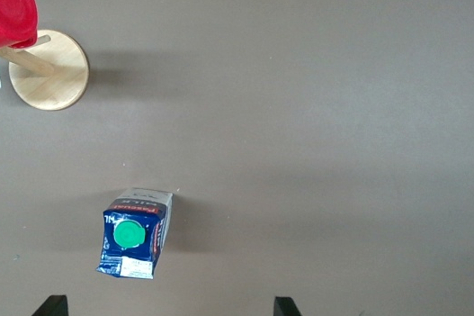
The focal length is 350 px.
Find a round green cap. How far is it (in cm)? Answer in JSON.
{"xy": [129, 231], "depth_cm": 39.9}
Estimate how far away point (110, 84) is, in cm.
56.8
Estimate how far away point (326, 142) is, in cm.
58.5
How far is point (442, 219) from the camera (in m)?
0.61
